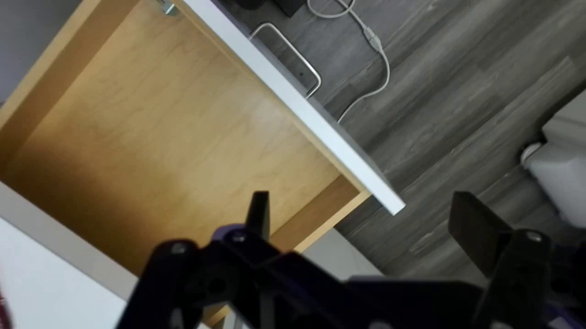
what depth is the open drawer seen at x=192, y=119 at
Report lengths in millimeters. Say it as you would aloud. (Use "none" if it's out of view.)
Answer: Four hundred seventy-six millimetres
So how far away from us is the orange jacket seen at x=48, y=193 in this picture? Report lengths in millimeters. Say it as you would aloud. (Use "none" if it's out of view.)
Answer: none
